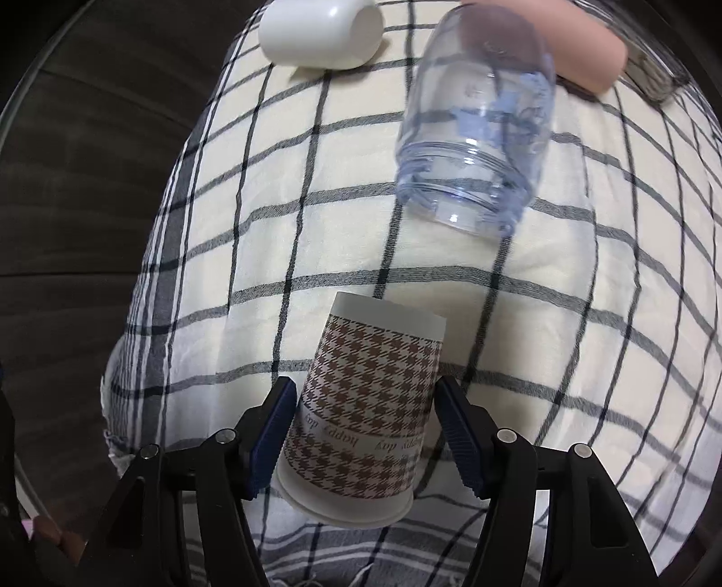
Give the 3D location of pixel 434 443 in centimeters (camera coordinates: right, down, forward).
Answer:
(4.1, 7.8, 14.8)

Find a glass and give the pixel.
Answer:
(654, 76)

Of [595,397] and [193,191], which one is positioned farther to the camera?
[193,191]

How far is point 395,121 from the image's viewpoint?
141mm

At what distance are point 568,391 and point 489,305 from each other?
0.073 meters

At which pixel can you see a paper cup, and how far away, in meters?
(361, 415), 0.094 meters

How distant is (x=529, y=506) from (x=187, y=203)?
0.277 m

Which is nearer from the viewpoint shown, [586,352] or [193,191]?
[586,352]

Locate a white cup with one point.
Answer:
(320, 32)

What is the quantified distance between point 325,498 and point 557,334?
140mm

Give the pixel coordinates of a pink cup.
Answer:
(582, 50)

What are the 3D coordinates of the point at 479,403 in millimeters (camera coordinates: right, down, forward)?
(64, 52, 140)

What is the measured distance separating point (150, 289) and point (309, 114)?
202mm

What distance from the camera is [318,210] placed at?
0.518 feet

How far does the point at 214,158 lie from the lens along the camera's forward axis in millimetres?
180

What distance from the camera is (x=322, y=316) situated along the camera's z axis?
6.34 inches

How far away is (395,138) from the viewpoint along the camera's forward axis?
14.3cm

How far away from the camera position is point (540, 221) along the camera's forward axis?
0.410 ft

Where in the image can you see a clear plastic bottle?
[478,135]

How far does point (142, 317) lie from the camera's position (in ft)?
0.645

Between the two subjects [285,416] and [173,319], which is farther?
[173,319]

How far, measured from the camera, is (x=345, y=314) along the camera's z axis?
0.105 m
